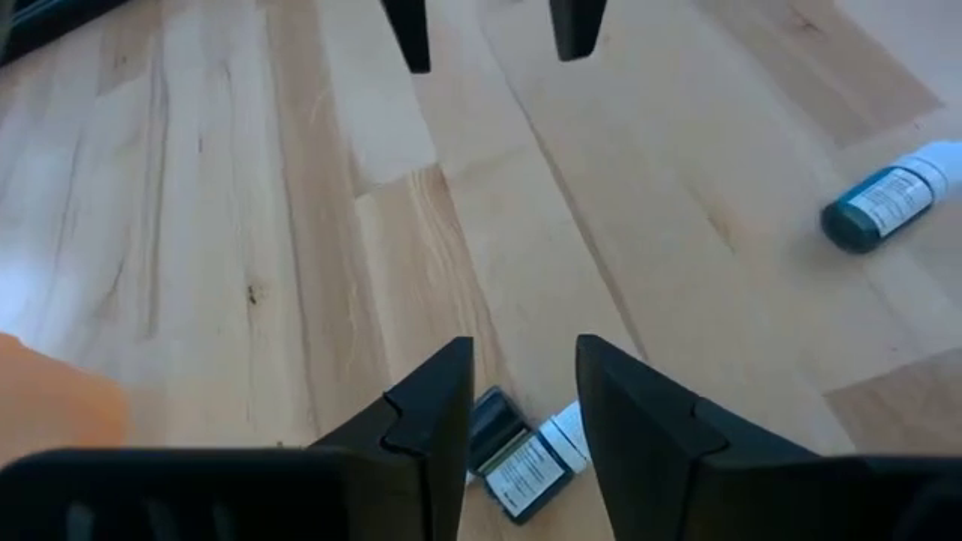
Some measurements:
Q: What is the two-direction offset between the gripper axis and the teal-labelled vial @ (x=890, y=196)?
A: 112 mm right, 28 mm up
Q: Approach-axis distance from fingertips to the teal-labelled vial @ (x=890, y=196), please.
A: 48 mm
